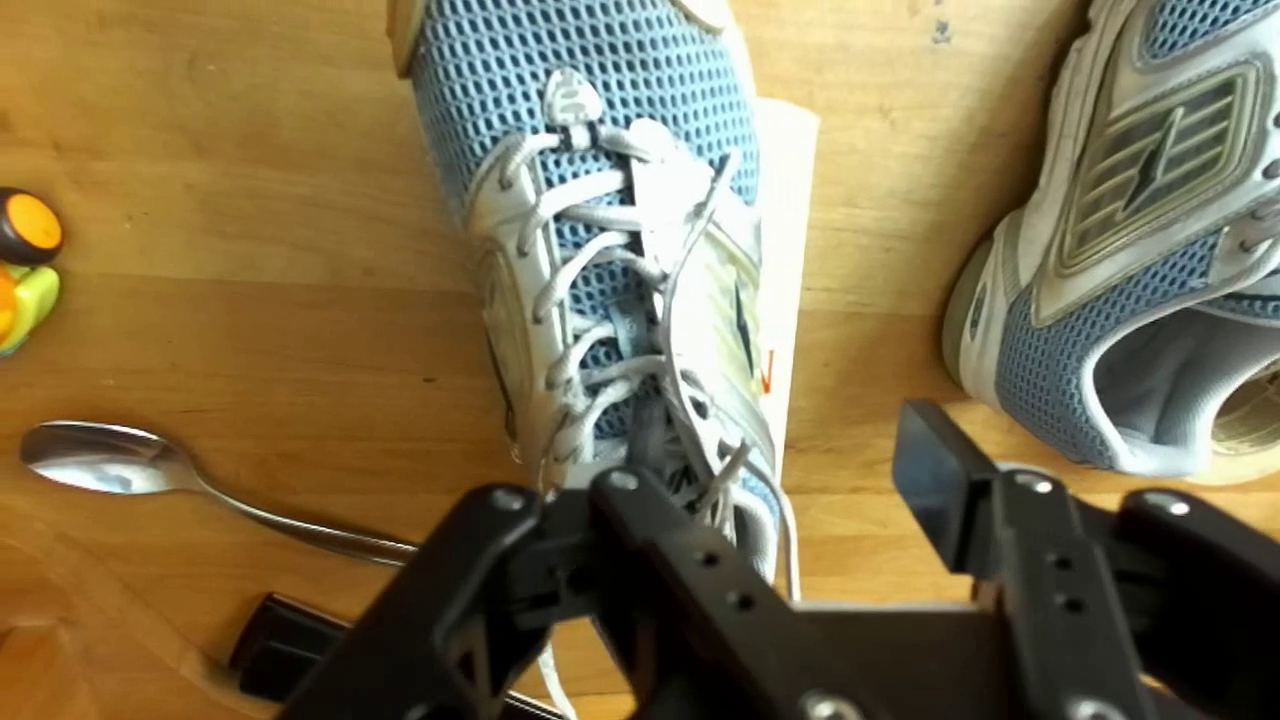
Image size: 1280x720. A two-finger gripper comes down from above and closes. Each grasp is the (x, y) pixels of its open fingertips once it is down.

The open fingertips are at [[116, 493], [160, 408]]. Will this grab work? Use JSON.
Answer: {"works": true}

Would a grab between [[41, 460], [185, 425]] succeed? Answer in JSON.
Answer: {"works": true}

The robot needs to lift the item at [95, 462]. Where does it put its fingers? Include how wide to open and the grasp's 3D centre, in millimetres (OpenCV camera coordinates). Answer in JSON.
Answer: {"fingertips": [[86, 508], [103, 364]], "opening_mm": 82, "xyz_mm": [-247, 35, 329]}

